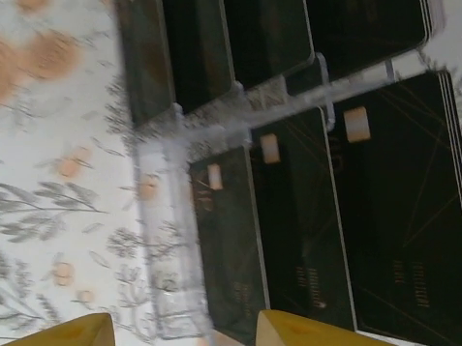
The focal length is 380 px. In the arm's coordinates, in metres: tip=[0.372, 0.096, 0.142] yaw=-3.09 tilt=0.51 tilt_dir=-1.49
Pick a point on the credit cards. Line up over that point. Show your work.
Credit cards: at (391, 234)
Where the gripper would land: (186, 263)
Offset right in the image ≈ 0.067 m
Offset up in the image ≈ 0.021 m
Image right, in the arm's axes = (cos(yaw), sin(yaw)) = (cos(-3.09), sin(-3.09)) = (-0.999, -0.052)
Image up, in the arm's axes = (-sin(yaw), cos(yaw)) = (0.052, -0.999)
Move = offset right × image right + offset up × image up = 0.067 × (-0.999, -0.052) + 0.021 × (0.052, -0.999) = (-0.066, -0.024) m
New position = tip + move = (0.372, 0.096) + (-0.066, -0.024) = (0.306, 0.072) m
Distance to move = √((-0.066)² + (-0.024)²) = 0.070 m
Lined up before moving (within 0.02 m)? 0.070 ≥ 0.02, so no
